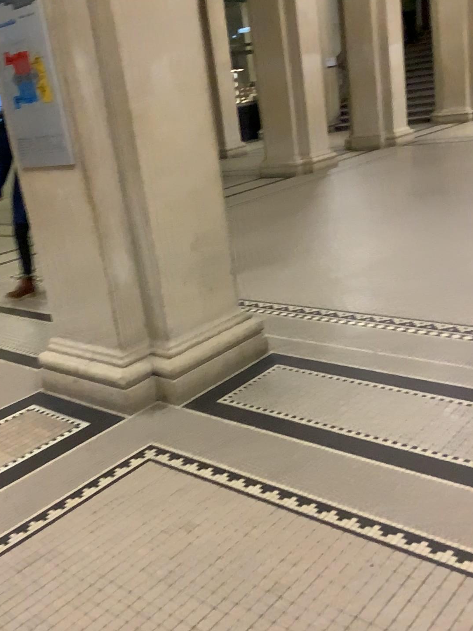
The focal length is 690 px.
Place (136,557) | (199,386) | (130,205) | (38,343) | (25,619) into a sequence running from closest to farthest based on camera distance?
1. (25,619)
2. (136,557)
3. (130,205)
4. (199,386)
5. (38,343)

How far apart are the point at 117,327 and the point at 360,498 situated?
1508mm

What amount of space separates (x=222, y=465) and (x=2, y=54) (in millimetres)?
2089

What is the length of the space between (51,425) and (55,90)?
1532mm

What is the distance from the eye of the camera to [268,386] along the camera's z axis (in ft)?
11.1

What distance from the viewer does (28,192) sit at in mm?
3377

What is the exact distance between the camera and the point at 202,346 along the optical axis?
3.45 m

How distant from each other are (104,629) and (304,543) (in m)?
0.65

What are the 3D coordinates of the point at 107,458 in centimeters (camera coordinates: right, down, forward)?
(-54, 60, 291)

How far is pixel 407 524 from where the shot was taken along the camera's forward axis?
223cm

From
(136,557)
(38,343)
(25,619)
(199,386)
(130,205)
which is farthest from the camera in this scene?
(38,343)

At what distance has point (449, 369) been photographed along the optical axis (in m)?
3.30

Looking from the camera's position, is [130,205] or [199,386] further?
[199,386]

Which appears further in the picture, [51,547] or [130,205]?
[130,205]

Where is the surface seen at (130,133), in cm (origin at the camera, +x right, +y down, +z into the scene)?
(-47, -81, 308)

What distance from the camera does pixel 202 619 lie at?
1946 millimetres

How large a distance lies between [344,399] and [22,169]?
186 centimetres

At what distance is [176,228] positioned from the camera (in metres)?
3.33

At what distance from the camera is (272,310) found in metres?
4.44

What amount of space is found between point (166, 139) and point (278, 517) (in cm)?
180

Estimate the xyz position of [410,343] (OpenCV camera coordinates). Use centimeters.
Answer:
(92, 15, 368)

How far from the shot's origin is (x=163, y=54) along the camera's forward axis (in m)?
3.16
